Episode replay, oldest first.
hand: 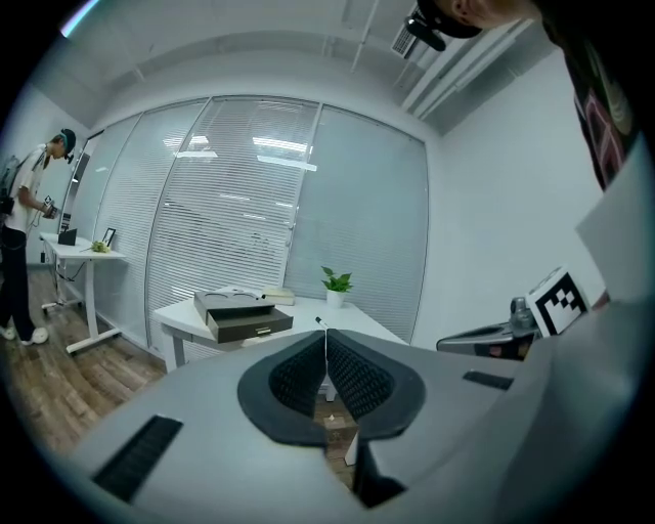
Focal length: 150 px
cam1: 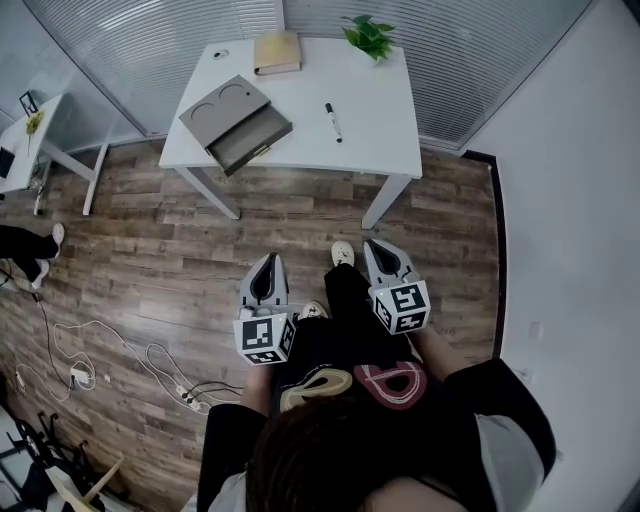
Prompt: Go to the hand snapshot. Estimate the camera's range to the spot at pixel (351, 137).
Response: Around 109.1 centimeters.

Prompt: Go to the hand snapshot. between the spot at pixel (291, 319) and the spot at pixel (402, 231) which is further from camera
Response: The spot at pixel (402, 231).

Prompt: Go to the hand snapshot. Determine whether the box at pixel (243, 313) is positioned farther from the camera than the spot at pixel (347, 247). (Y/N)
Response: N.

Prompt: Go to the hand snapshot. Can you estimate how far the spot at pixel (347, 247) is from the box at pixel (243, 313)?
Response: Around 77.7 centimeters.

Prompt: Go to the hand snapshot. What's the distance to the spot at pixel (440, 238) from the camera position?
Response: Around 120.4 centimeters.

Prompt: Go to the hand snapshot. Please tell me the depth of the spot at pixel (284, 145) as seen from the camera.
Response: Around 99.6 centimeters.

